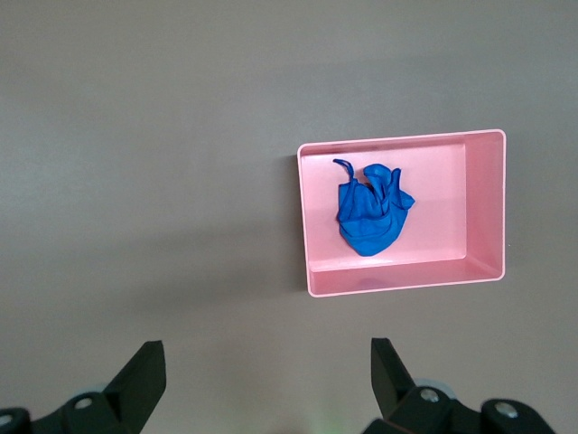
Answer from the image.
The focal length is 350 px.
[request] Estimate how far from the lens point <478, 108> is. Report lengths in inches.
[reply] Around 24.3 inches.
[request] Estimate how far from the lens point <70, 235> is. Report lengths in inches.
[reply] Around 24.9 inches.
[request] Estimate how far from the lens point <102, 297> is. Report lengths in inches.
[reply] Around 25.6 inches.
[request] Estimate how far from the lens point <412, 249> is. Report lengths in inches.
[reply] Around 25.7 inches.
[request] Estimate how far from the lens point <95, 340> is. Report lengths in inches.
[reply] Around 26.1 inches.
